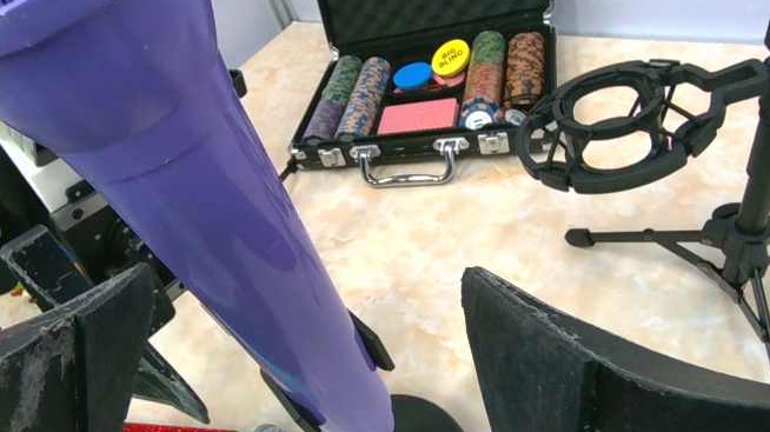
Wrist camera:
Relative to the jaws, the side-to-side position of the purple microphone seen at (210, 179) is 1.8 centimeters to the left.
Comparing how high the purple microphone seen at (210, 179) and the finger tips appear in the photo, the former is higher.
